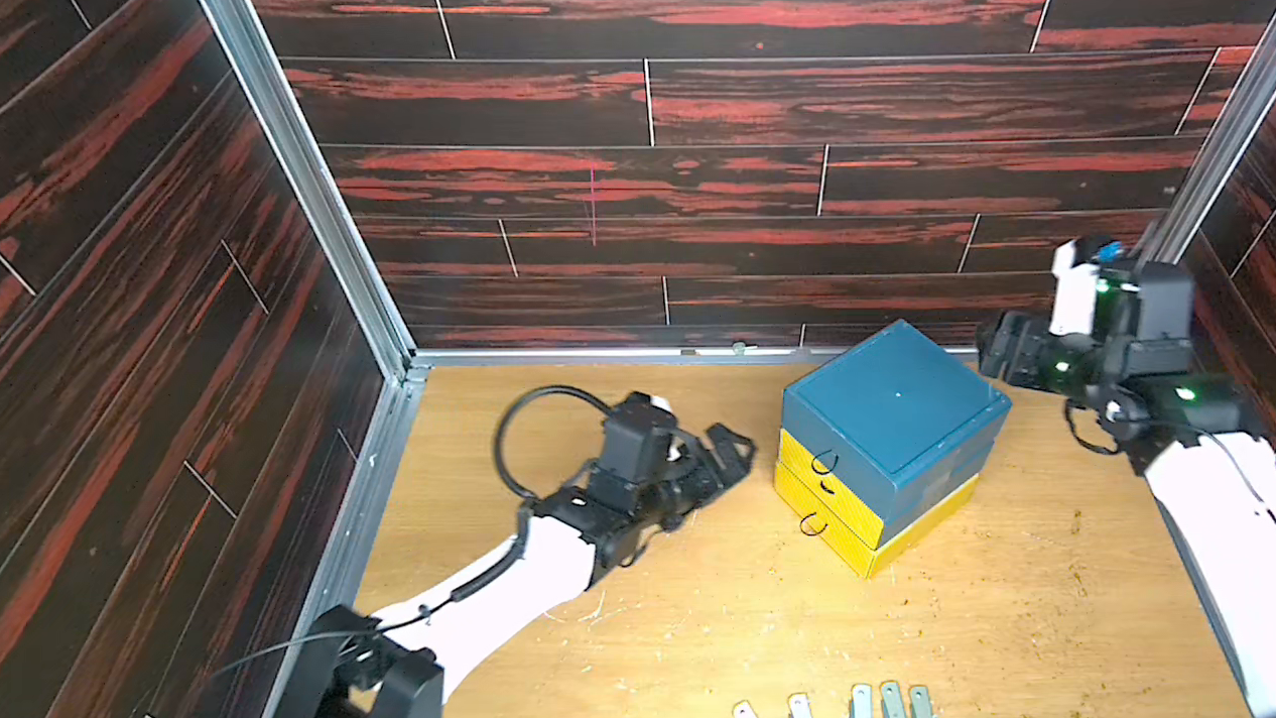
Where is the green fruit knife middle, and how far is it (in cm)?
(893, 714), 85.8 cm
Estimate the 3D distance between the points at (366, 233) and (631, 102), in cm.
45.9
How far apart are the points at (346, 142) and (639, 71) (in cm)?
39.4
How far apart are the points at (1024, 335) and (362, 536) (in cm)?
89.8
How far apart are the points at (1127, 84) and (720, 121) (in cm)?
49.8
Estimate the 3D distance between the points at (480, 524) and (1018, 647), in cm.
72.7
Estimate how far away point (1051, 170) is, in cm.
98.1
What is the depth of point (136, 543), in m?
0.714
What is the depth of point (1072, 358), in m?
0.643
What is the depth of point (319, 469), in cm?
104.2
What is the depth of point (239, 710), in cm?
86.3
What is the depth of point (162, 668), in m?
0.748
